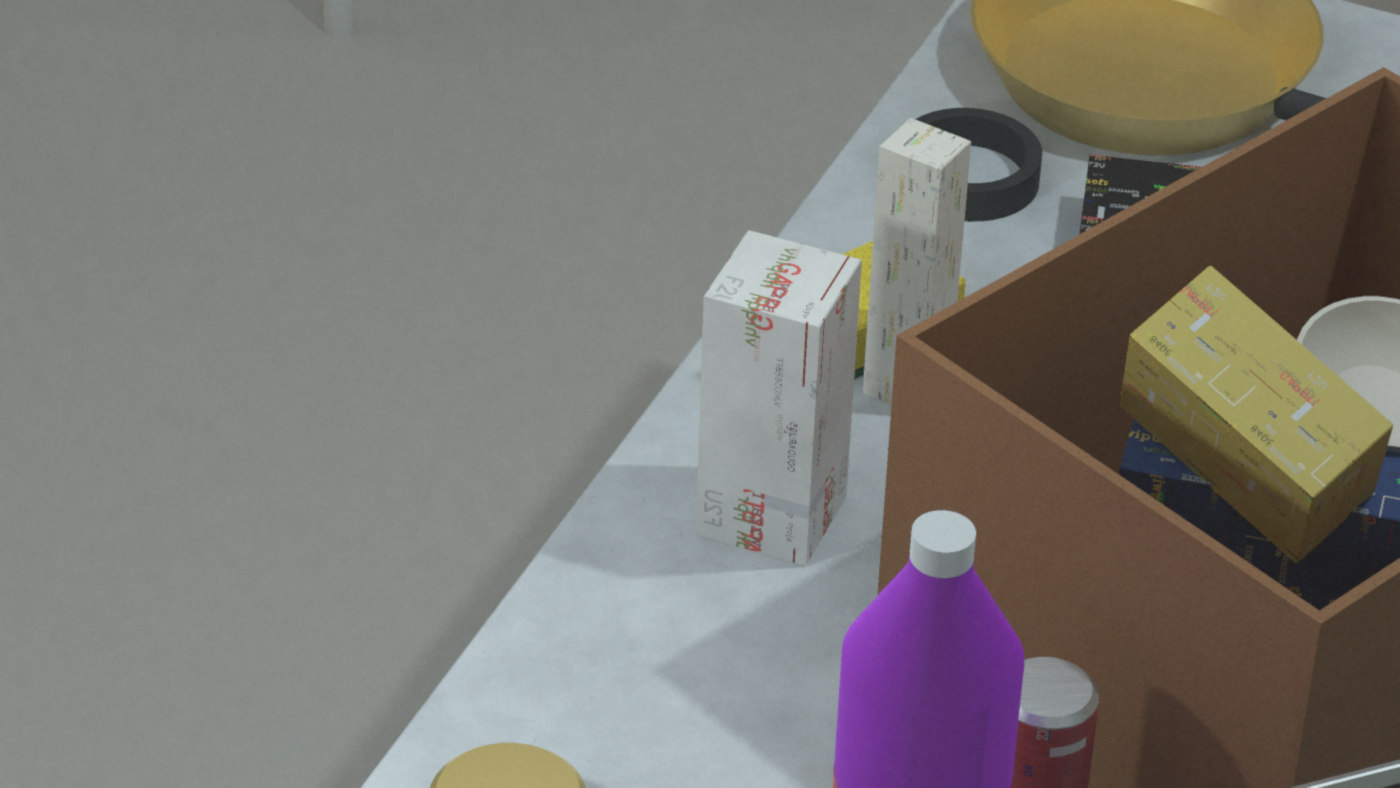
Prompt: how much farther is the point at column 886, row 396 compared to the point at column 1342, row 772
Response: around 0.37 m

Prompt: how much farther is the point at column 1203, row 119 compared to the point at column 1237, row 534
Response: around 0.45 m

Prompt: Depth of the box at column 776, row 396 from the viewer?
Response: around 2.21 m

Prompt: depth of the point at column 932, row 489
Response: around 2.12 m

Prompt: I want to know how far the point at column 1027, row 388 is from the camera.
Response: around 2.20 m

